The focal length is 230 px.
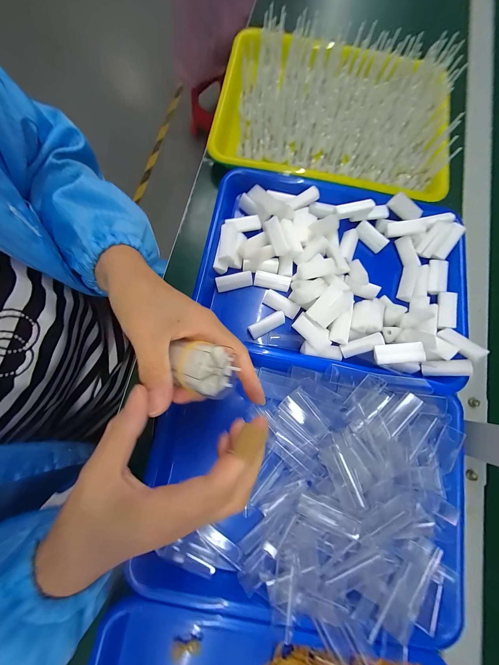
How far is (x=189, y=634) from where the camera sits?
23.2cm

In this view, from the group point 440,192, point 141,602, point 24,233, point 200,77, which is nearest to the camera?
point 24,233

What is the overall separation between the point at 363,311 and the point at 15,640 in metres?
0.37

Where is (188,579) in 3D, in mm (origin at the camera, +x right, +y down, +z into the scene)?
(-60, 240, 227)

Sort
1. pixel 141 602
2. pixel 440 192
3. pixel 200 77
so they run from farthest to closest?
pixel 200 77 → pixel 440 192 → pixel 141 602

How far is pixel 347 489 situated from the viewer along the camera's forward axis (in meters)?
0.23

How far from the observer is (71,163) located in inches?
9.34

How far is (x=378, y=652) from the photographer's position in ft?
0.70

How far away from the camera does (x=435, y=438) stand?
25.3 centimetres

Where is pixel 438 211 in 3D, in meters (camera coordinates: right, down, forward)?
(0.255, -0.164, 0.320)

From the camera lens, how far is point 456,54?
1.066 ft

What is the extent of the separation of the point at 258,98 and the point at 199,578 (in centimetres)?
58.2

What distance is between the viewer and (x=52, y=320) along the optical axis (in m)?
0.20

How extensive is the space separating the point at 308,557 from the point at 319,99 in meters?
0.57

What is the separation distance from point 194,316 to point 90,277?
106mm

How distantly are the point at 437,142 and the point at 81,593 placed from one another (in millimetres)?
578

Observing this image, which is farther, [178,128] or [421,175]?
[178,128]

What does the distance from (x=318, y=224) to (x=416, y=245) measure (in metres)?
0.14

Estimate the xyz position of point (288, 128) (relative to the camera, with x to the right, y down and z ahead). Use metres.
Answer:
(0.056, -0.296, 0.341)

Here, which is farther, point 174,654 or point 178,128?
point 178,128

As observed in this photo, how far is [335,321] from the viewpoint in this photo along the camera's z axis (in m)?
0.28

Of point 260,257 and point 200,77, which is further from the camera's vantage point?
point 200,77

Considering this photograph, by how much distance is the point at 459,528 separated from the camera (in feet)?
0.76
